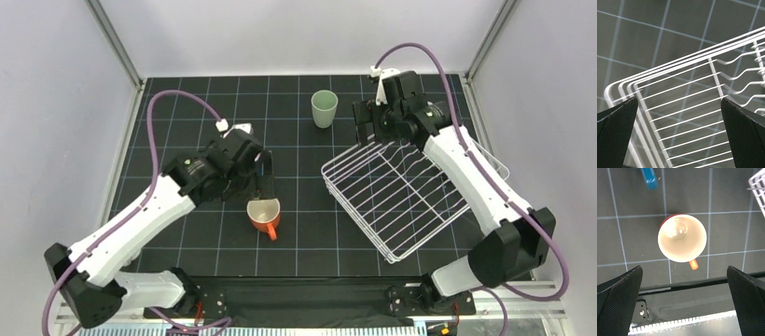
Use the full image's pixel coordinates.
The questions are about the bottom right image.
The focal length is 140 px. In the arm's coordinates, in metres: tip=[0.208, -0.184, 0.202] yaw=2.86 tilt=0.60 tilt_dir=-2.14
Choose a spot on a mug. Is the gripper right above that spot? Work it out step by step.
Mug: pixel (682, 238)
Where the gripper would land: (669, 236)
Gap right in the image ≈ 0.031 m
Gap up in the image ≈ -0.005 m
Image right, in the arm's axes = (cos(yaw), sin(yaw)) = (cos(2.86), sin(2.86)) = (-0.961, 0.278)
Image up, in the arm's axes = (-sin(yaw), cos(yaw)) = (-0.278, -0.961)
Move = gap right × image right + gap up × image up = 0.031 × (-0.961, 0.278) + (-0.005) × (-0.278, -0.961) = (-0.028, 0.013) m
Goal = tip + move = (0.208, -0.184) + (-0.028, 0.013) = (0.180, -0.171) m
Distance to move = √((-0.028)² + 0.013²) = 0.031 m
Lined up (within 0.02 m)? 0.031 ≥ 0.02, so no
